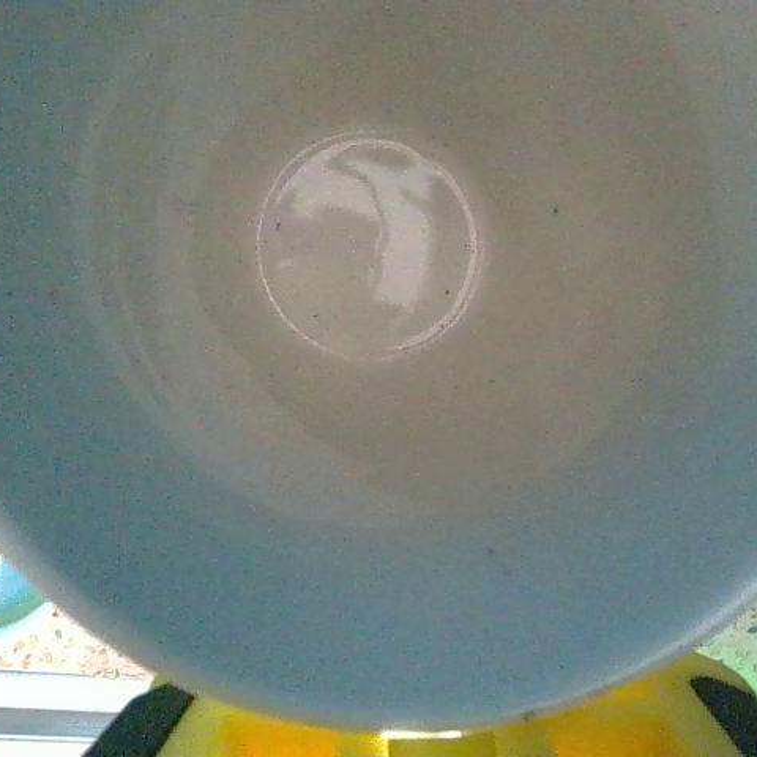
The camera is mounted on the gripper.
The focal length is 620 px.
For the gripper to line up with the mug at pixel <409, 361>, what vertical move in the gripper's frame is needed (mm)?
Roughly 15 mm up.
Please estimate how far the mug at pixel <409, 361> lies ahead of the gripper tips along its pointing axis. Give it in mm.
60 mm forward.
Measure the sideways offset of the mug at pixel <409, 361> from the jaws. Give it in mm.
Approximately 7 mm left.
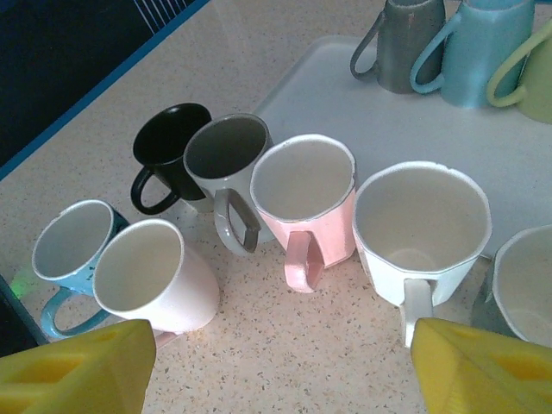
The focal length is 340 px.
For the gripper to line up with the light blue mug at pixel <486, 30>, what vertical move in the gripper's frame is needed (mm)?
Roughly 85 mm up.
Please estimate how far the pink handle at pixel <304, 267> lies ahead of the gripper tips along its pointing axis. Give it in mm.
121 mm forward.
Measure the sideways offset of the pink handle at pixel <304, 267> from the jaws. Give it in mm.
Approximately 16 mm right.
